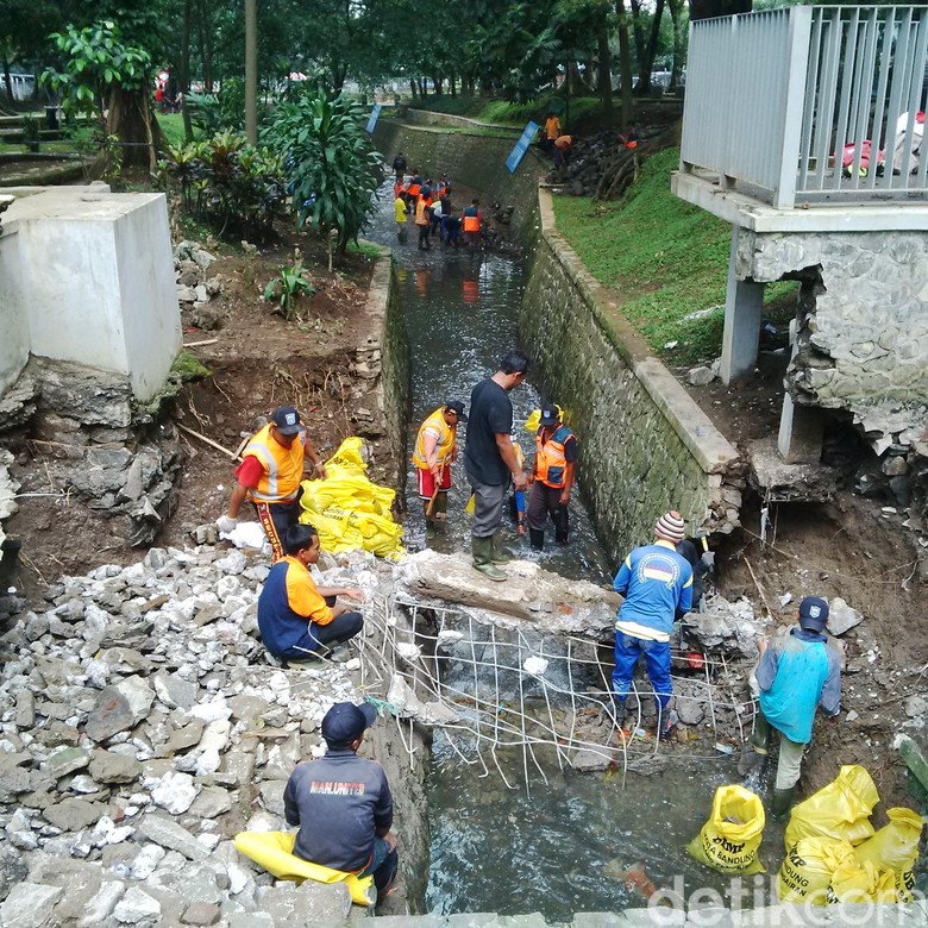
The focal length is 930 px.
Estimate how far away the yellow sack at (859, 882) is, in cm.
497.7
